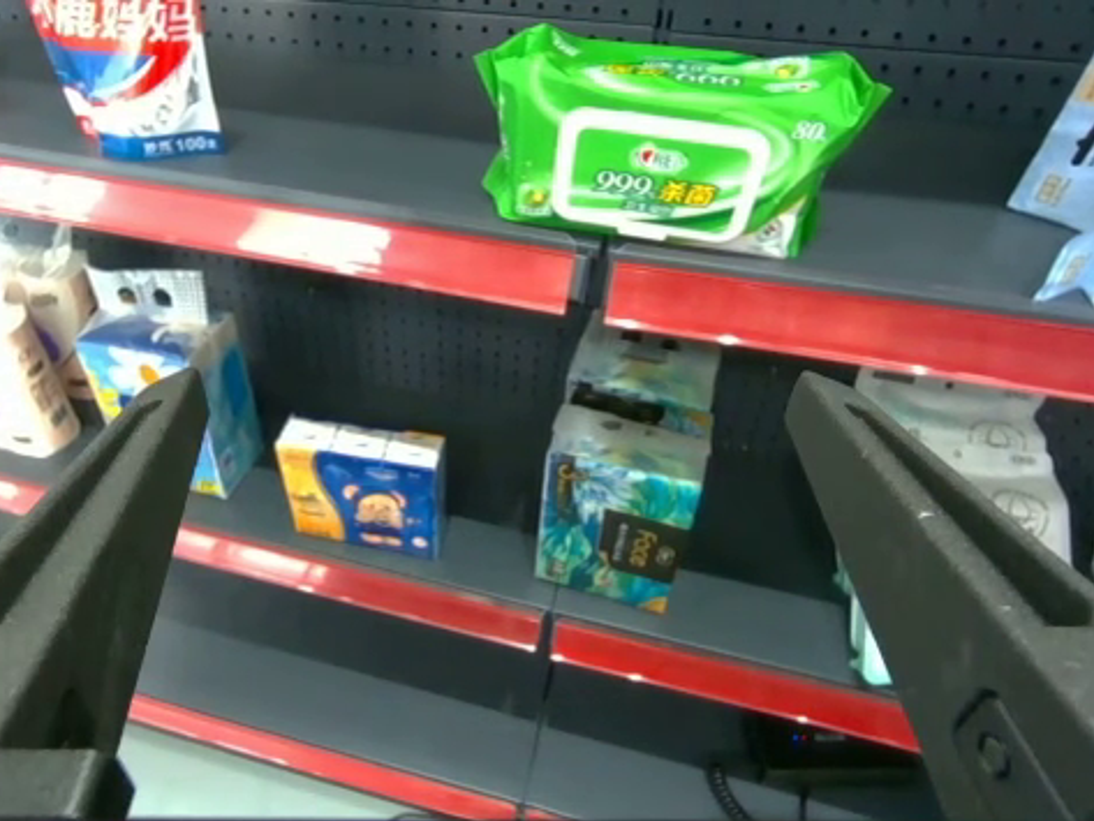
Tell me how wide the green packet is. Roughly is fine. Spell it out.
one hundred eight millimetres

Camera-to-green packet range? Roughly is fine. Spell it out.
four hundred twenty-one millimetres

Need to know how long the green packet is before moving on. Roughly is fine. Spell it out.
one hundred eighty-nine millimetres

